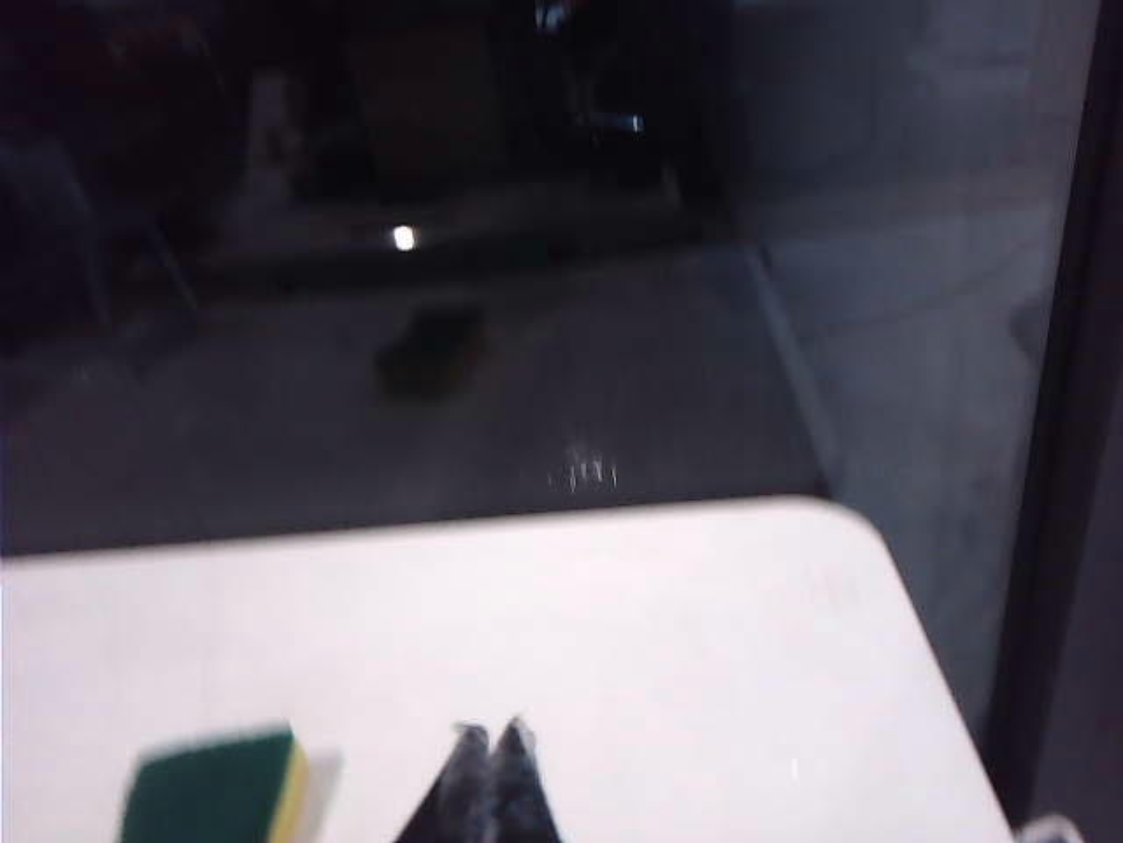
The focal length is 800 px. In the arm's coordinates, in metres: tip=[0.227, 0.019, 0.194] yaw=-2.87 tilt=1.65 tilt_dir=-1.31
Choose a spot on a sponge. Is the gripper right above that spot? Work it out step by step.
Sponge: pixel (236, 791)
Where the gripper would land: below the picture
Gap right in the picture: about -0.162 m
Gap up in the picture: about 0.154 m
Picture right, in the arm's axes = (cos(yaw), sin(yaw)) = (cos(-2.87), sin(-2.87)) = (-0.963, -0.268)
Picture up, in the arm's axes = (-sin(yaw), cos(yaw)) = (0.268, -0.963)
Move = gap right * picture right + gap up * picture up = -0.162 * (-0.963, -0.268) + 0.154 * (0.268, -0.963) = (0.197, -0.105) m
New position = tip + move = (0.227, 0.019) + (0.197, -0.105) = (0.424, -0.086) m
Distance to move = sqrt(0.197^2 + (-0.105)^2) = 0.223 m
Lined up (within 0.02 m)? 0.223 >= 0.02, so no
